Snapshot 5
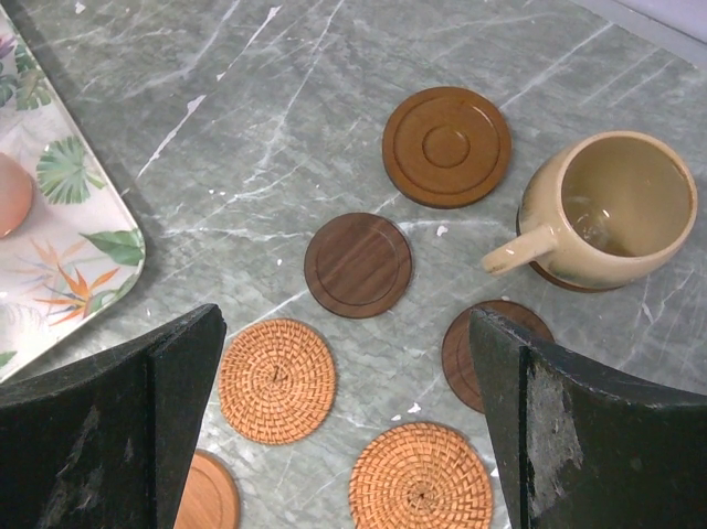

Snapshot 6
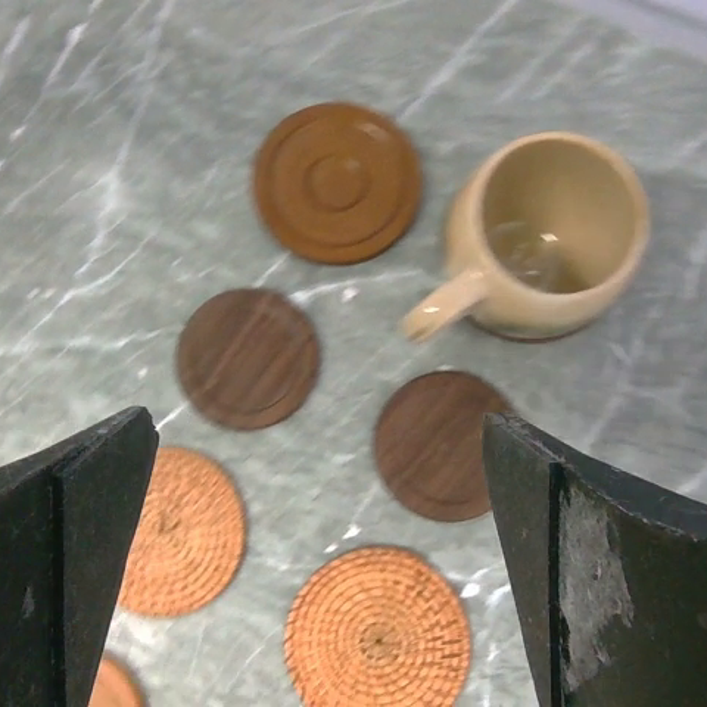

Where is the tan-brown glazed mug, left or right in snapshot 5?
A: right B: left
A: right
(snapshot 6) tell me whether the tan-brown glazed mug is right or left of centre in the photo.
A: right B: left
A: right
